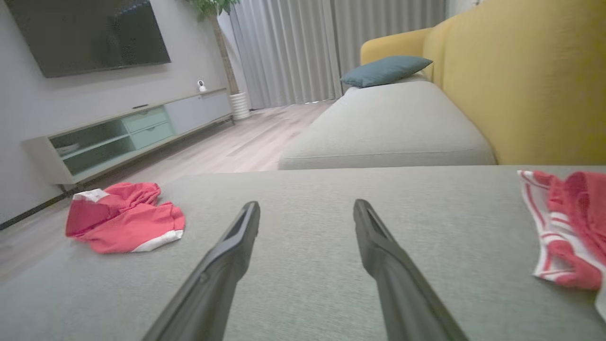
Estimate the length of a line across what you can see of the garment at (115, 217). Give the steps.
Real size ≈ 18.1 cm
Opposite edges: (67, 219), (183, 215)
Size in pixels = √((183 - 67)² + (219 - 215)²) = 116 px
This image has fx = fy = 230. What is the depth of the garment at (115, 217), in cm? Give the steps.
Depth = focal length × real size / size in pixels = 230 × 18.1 / 116 = 35.9 cm
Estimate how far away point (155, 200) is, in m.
0.45
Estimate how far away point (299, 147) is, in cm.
69.0
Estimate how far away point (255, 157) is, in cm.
180.1
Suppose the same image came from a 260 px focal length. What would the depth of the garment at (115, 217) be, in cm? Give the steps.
Depth = focal length × real size / size in pixels = 260 × 18.1 / 116 = 40.6 cm
